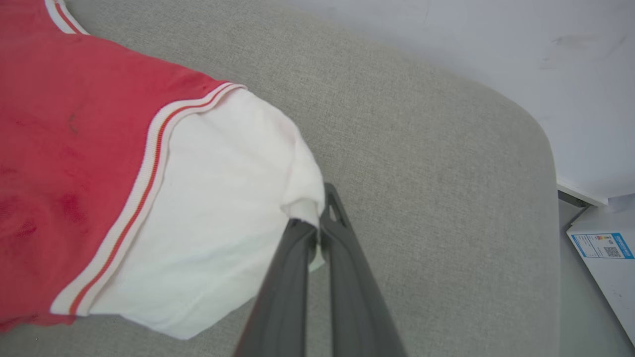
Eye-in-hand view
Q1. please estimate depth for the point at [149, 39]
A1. 214mm

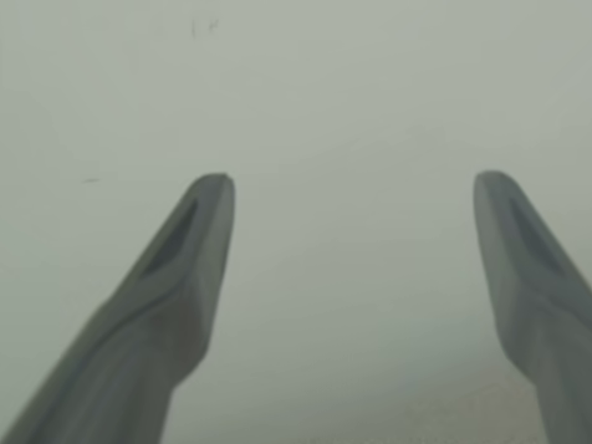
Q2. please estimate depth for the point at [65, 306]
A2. 507mm

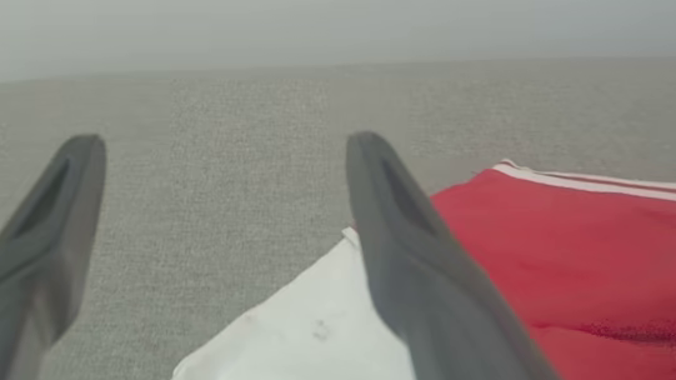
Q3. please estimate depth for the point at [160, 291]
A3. 277mm

